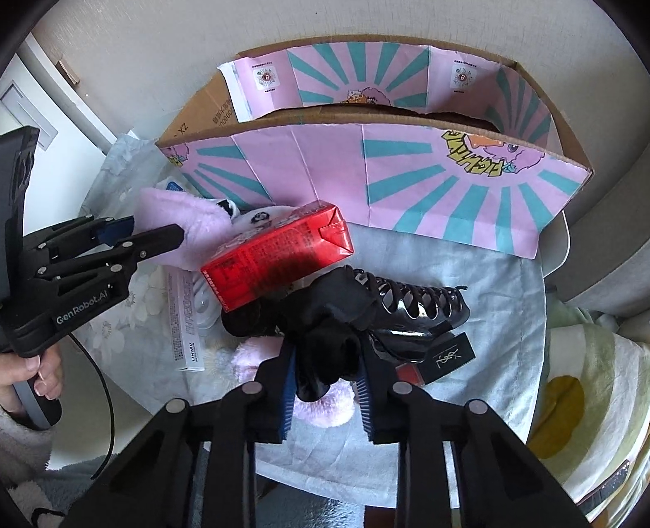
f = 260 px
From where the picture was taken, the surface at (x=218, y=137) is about 13.3 centimeters away.
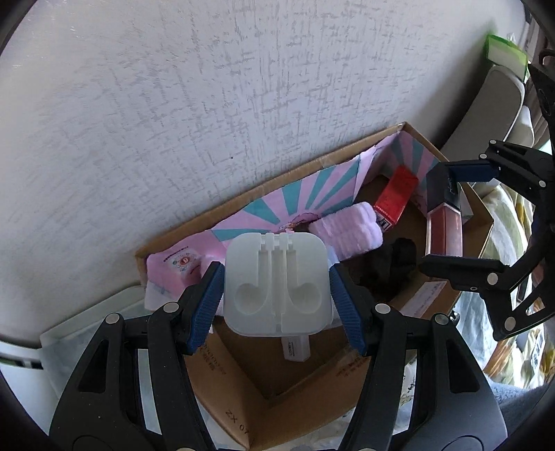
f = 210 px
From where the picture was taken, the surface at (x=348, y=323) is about 7.9 centimeters away.
